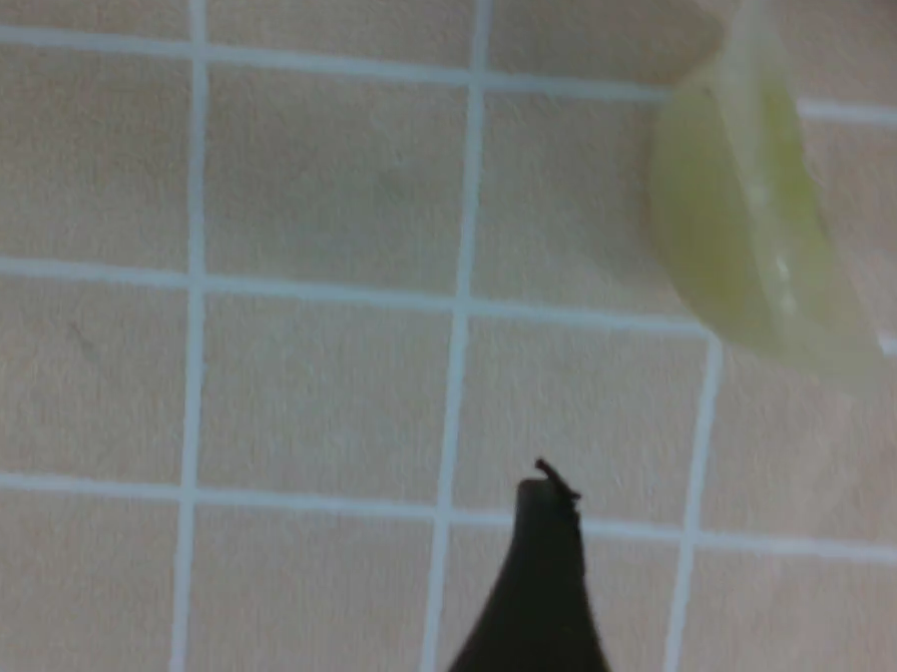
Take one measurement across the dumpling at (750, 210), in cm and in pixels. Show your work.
Real size ≈ 3.4 cm
Opposite edges: (645, 245), (818, 189)
Apparent size = √((818 − 645)² + (245 − 189)²) = 182 px
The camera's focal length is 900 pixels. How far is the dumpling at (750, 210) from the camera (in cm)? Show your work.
Distance from the camera = focal length × real size / apparent size = 900 × 3.4 / 182 = 16.8 cm
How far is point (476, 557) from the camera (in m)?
0.179
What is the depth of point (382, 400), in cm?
17.2
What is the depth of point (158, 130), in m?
0.162
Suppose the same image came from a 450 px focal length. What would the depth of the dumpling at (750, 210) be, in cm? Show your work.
Distance from the camera = focal length × real size / apparent size = 450 × 3.4 / 182 = 8.4 cm
